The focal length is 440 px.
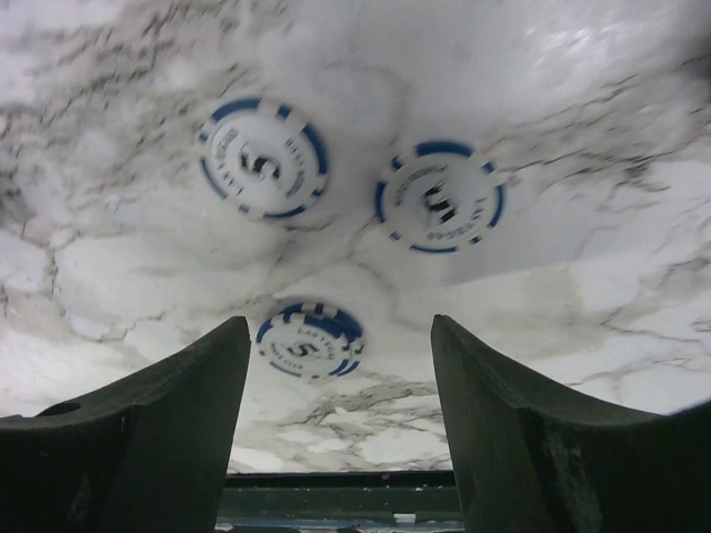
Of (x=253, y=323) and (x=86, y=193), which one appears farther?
(x=253, y=323)

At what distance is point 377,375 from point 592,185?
4.88 inches

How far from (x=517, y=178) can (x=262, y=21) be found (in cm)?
8.3

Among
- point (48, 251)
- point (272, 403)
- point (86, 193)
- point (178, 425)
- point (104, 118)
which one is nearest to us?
point (178, 425)

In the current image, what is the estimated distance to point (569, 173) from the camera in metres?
0.127

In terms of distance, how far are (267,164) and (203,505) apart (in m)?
0.096

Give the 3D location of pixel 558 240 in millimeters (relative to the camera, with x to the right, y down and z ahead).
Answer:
(66, -9, 143)

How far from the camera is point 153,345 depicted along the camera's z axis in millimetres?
212

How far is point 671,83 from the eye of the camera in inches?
4.26

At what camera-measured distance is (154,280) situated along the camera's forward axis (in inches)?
7.07

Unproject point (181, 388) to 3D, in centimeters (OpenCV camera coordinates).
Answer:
(-3.7, 2.5, 9.0)

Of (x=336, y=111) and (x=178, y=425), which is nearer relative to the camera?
(x=178, y=425)

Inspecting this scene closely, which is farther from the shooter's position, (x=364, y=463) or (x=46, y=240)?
(x=364, y=463)

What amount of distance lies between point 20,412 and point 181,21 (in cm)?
29.0

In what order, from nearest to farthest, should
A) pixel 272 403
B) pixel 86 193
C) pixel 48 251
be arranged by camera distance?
pixel 86 193 < pixel 48 251 < pixel 272 403

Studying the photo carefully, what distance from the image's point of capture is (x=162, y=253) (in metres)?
0.169

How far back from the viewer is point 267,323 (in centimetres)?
18.7

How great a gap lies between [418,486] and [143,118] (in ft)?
0.888

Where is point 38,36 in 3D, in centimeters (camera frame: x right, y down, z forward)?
(-8.8, -6.4, 11.9)

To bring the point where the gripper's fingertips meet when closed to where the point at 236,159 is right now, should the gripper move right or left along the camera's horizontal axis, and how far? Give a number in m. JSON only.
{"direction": "left", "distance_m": 0.032}

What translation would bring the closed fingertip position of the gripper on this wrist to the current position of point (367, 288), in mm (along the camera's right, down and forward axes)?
(9, -12, 19)

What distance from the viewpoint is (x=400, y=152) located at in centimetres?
12.9

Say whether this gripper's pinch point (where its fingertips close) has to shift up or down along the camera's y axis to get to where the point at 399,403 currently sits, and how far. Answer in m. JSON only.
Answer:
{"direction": "down", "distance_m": 0.049}

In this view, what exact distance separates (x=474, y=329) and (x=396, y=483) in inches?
6.61

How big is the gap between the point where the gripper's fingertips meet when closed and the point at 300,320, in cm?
3.4

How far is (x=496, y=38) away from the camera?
10.6 centimetres

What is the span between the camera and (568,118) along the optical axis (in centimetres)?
11.7
